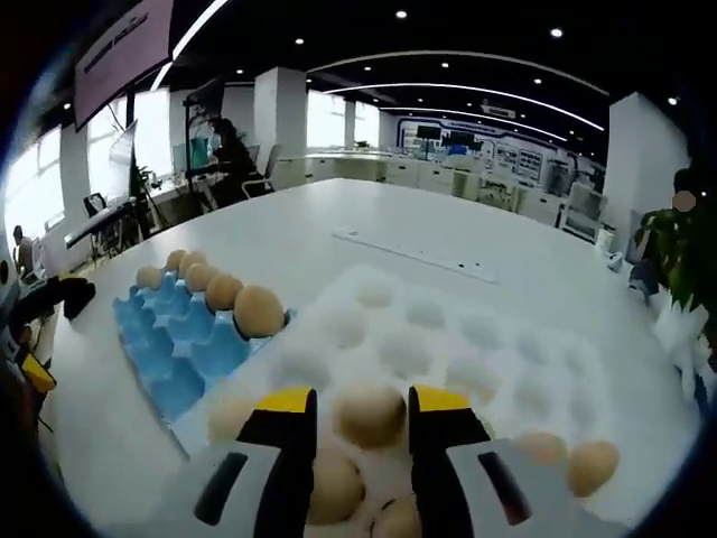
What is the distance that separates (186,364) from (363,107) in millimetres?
7520

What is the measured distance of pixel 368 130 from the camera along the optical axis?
19.944 ft

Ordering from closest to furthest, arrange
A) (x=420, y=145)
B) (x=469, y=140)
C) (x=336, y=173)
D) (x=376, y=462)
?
(x=376, y=462)
(x=336, y=173)
(x=469, y=140)
(x=420, y=145)

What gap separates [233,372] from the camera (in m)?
0.14

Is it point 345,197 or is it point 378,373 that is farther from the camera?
point 345,197

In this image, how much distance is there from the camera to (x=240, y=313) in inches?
6.91

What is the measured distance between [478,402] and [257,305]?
0.18 m

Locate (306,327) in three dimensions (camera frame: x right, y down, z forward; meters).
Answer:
(-0.045, 0.040, 0.183)

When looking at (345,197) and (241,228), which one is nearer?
(241,228)

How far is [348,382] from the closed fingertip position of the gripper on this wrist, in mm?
28

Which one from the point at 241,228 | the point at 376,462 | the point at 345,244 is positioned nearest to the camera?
the point at 376,462

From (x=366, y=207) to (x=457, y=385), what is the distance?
544mm

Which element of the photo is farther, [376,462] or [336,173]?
[336,173]

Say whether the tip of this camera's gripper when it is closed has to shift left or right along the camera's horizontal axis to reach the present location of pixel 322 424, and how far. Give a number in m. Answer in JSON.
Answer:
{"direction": "left", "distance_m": 0.034}

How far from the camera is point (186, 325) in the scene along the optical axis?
173 millimetres

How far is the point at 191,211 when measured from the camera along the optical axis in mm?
1756

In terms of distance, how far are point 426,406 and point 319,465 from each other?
0.06 m

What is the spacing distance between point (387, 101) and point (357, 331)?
7795 mm

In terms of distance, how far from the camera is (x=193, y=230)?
476 mm

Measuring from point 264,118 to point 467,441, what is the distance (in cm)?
486.6

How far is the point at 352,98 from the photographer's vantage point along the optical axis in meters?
5.32

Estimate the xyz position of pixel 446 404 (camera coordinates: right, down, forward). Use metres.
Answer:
(0.036, 0.054, 0.087)

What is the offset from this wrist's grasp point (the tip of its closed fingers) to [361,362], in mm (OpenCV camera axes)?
(-12, 3, 30)

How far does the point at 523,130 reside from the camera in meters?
4.66

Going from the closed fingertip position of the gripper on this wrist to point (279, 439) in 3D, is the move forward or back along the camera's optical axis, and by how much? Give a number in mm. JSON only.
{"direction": "back", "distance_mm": 69}

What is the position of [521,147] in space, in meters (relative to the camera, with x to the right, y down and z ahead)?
(4.671, -3.843, 4.979)

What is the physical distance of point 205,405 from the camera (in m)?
0.11
